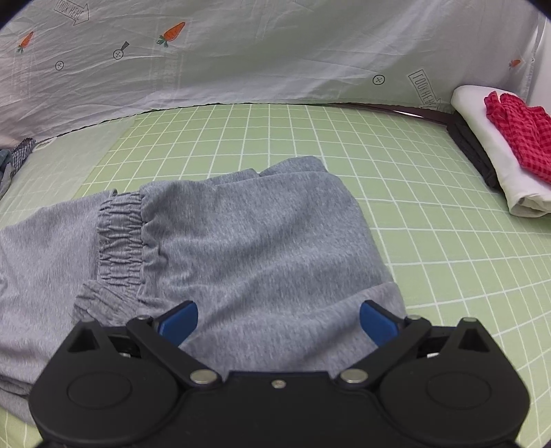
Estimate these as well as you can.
Q: Nearer to camera: the surface at (x=382, y=201), or the surface at (x=338, y=241)?
A: surface at (x=338, y=241)
Q: Camera-to-surface at (x=122, y=86) range? (Unit: centimeters) Leave out the unit.
A: 44.6
Q: Is the surface at (x=235, y=241) nearer to the point the photo was taken from than the surface at (x=234, y=70)? (Y/N)
A: Y
Q: Tell me the distance from the viewpoint to the surface at (x=134, y=112). (Unit: centimeters) Leave out the unit.
A: 47.9
Q: Tell me how far it is between the surface at (x=338, y=241) and the surface at (x=234, y=70). (Unit: centimeters) Leave out the unit.
A: 45.6
Q: depth from camera for the surface at (x=269, y=186)
(Unit: centimeters) Leave out the unit.
A: 25.7
